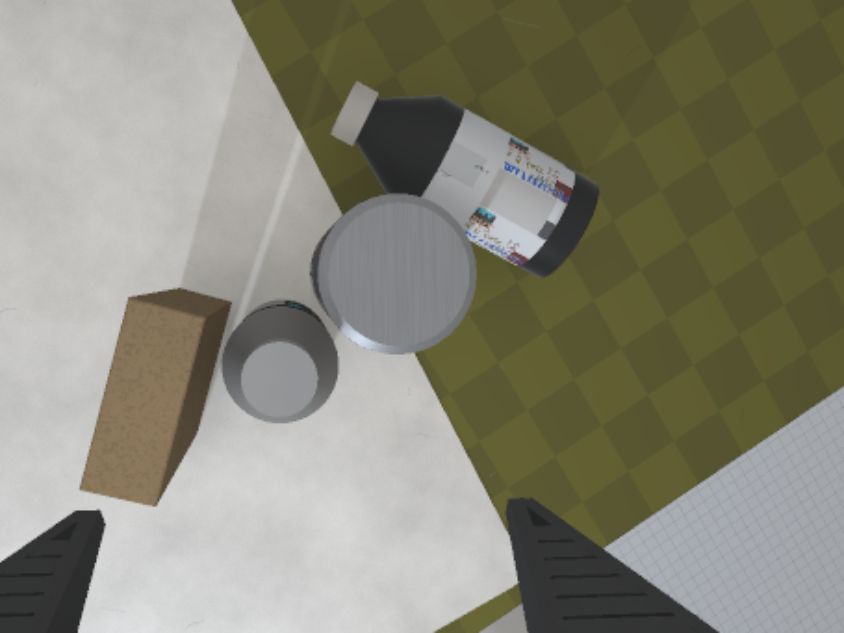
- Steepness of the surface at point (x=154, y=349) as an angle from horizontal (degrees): 0
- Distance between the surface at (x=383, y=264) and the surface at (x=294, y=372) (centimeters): 5.6
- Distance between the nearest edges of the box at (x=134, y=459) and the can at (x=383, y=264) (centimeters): 4.5
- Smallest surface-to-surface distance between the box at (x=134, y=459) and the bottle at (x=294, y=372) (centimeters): 0.7
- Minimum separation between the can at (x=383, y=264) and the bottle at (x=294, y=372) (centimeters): 0.5
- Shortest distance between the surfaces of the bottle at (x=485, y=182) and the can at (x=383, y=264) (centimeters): 0.7
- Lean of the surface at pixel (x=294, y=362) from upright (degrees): 90
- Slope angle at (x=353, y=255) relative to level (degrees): 0
